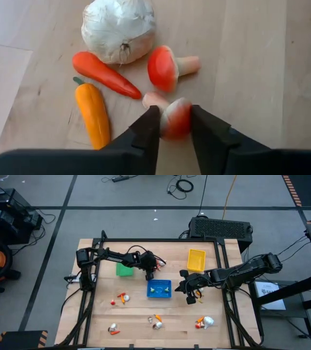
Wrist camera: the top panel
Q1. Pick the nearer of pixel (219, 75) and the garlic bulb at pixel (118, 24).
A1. garlic bulb at pixel (118, 24)

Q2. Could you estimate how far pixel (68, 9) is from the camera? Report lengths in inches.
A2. 5.5

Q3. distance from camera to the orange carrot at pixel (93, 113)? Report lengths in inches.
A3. 4.2

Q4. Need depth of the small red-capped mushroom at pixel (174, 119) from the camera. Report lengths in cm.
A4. 9.4

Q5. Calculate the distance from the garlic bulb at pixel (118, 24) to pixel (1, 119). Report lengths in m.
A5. 0.108

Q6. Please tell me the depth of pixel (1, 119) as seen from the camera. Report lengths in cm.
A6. 12.2

